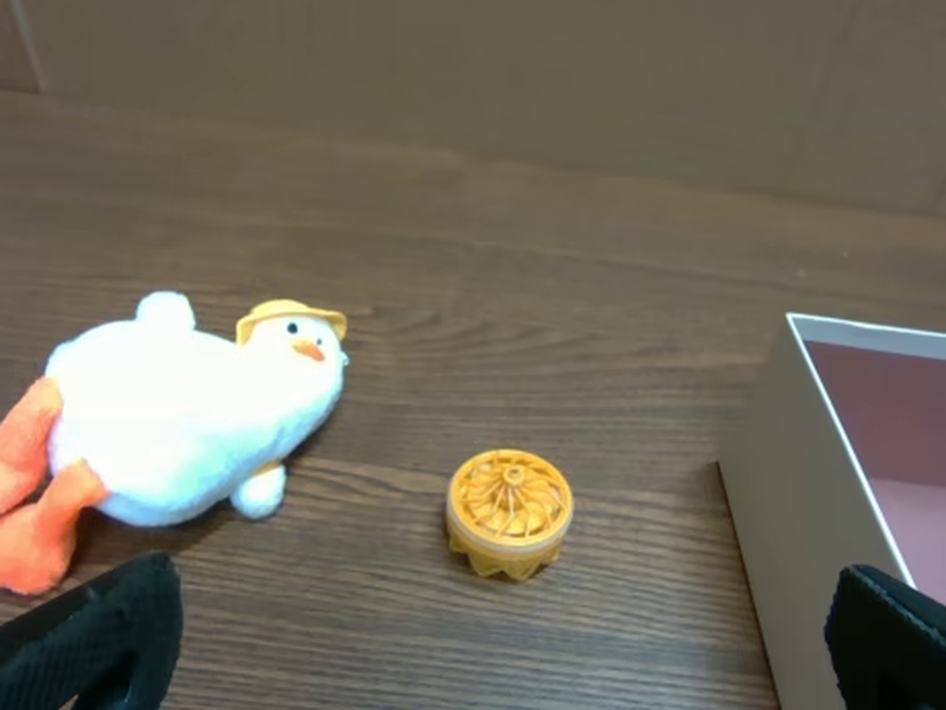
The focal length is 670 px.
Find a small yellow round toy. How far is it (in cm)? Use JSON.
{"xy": [509, 491], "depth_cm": 27.6}
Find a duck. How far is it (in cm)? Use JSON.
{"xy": [167, 411], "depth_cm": 23.6}
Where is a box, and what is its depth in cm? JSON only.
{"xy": [942, 458], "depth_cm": 32.2}
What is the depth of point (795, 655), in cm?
23.4
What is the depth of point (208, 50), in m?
0.549
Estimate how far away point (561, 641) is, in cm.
25.2
